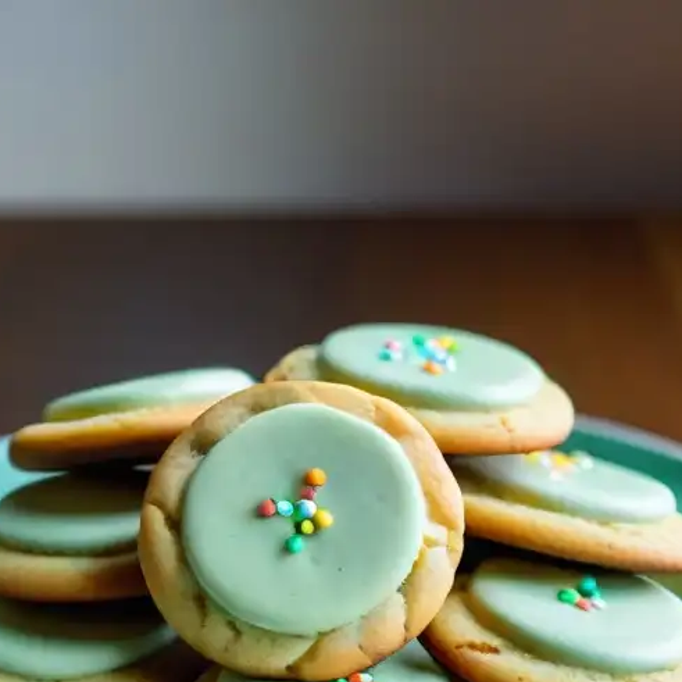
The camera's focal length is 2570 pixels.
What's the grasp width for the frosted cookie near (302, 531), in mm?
about 69 mm
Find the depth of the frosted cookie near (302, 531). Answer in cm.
about 54.2 cm
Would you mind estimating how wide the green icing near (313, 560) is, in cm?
about 5.1 cm
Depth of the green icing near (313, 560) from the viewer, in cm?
about 54.2 cm
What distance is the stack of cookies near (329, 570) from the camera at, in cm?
about 54.0 cm
